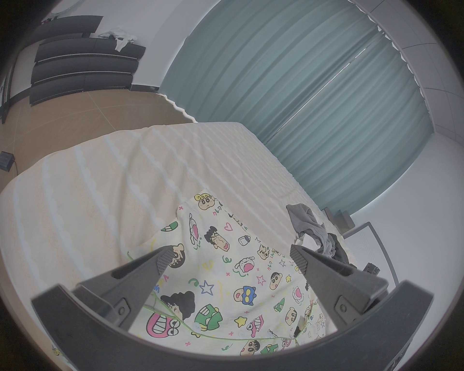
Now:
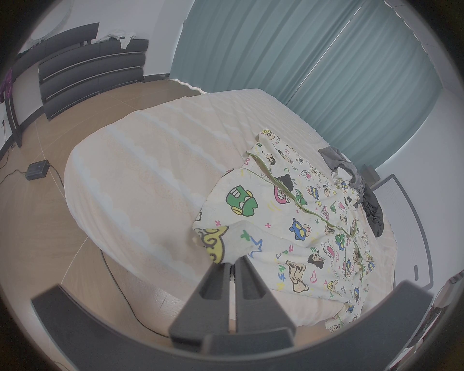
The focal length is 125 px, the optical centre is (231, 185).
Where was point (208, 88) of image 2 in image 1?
[192, 111]
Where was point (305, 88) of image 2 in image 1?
[289, 128]
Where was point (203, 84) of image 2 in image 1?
[188, 106]
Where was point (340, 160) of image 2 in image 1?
[309, 222]
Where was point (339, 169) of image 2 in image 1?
[306, 235]
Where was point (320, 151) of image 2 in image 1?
[288, 207]
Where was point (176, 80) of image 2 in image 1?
[164, 96]
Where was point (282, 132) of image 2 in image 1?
[236, 190]
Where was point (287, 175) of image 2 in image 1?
[190, 292]
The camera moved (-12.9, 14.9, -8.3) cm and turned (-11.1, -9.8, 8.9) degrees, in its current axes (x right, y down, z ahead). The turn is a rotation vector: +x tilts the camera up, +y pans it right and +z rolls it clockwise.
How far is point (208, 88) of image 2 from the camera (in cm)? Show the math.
Same point in image 1: (192, 111)
Lens distortion: too large to triangulate
Estimated depth ~ 142.6 cm
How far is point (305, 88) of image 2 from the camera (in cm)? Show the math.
Same point in image 1: (289, 128)
Lens distortion: too large to triangulate
Estimated depth ~ 103.8 cm
